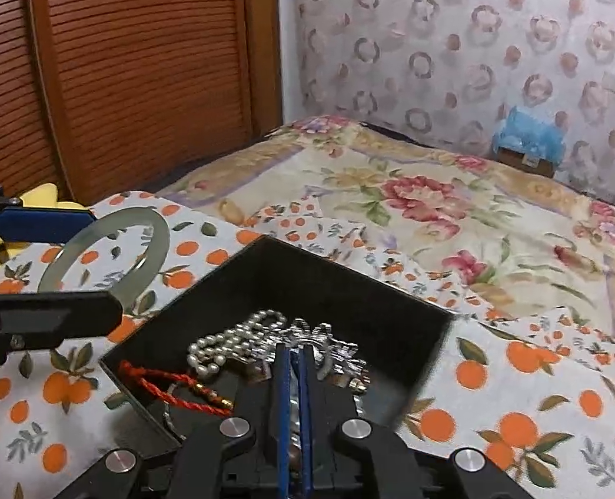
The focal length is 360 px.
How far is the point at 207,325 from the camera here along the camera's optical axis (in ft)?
0.687

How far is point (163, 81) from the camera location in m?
0.923

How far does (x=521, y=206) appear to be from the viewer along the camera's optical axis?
0.959m

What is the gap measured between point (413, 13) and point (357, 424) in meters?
2.038

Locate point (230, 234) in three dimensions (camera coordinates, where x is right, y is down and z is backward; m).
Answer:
(-0.070, -0.014, -0.327)

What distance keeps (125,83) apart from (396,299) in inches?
37.51

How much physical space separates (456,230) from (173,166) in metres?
0.848

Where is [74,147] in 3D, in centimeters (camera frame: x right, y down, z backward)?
(-58.1, -26.6, -75.1)

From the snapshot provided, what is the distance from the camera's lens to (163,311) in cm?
17.7

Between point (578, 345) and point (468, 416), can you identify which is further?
point (578, 345)

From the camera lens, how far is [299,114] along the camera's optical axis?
226.3 centimetres

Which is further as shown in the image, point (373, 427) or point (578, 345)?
point (578, 345)

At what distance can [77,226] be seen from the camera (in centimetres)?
15.9

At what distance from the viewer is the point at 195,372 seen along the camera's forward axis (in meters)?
0.204

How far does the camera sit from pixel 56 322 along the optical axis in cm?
9.4

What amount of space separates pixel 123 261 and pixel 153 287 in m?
0.056

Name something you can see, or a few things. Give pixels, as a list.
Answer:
- spiky silver hairpin (325,338)

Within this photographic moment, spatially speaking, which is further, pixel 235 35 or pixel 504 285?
pixel 235 35
